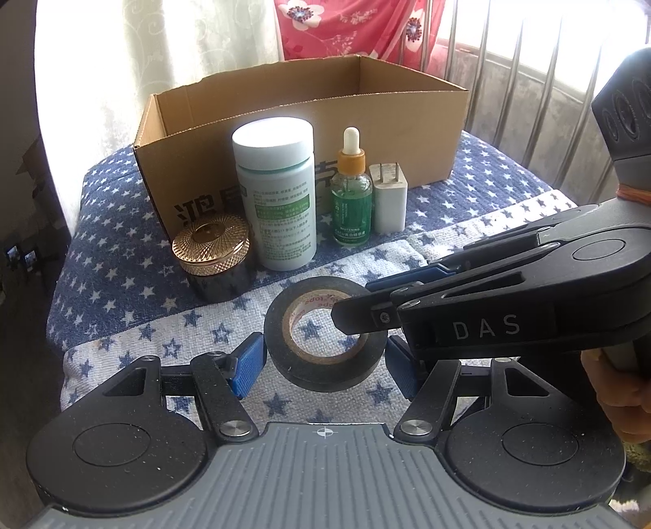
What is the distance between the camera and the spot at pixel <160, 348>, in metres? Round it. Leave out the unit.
0.19
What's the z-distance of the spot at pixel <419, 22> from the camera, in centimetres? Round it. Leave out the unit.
95
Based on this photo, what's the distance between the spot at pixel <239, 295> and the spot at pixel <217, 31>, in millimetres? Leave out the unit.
1076
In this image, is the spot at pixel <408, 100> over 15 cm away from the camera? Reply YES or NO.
YES.
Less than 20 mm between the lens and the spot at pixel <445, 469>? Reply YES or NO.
NO.
